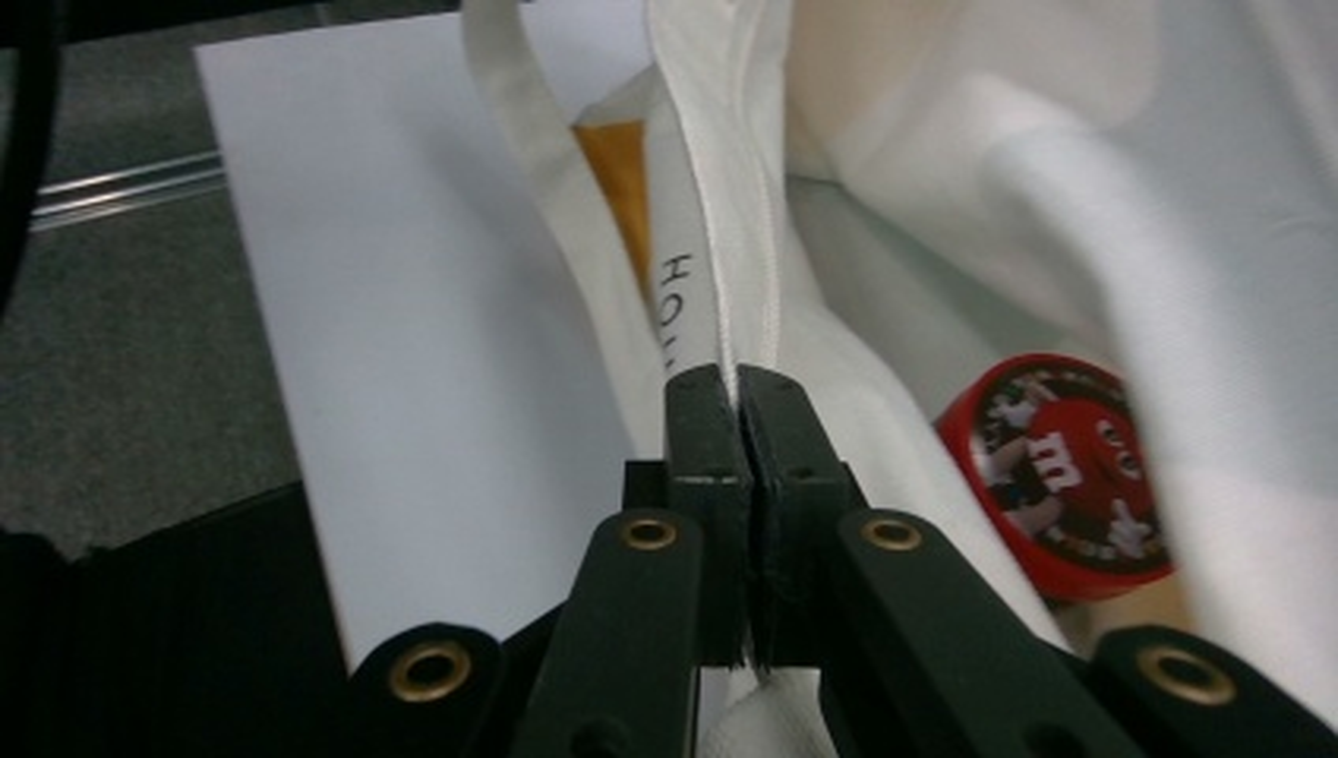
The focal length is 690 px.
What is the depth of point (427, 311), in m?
0.26
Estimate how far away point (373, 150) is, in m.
0.30
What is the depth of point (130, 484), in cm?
84.2
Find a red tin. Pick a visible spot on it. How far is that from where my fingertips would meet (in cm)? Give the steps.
Where the fingertips would meet: at (721, 431), depth ≈ 11.2 cm
Red tin: at (1061, 475), depth ≈ 16.8 cm
Ahead = object depth - fingertip depth = 16.8 - 11.2 = 5.6 cm
Right of the fingertips ≈ 8.9 cm
Down from the fingertips ≈ 1.5 cm
Total distance = √(ahead² + right² + down²) = √(5.6² + 8.9² + 1.5²) = 10.6 cm
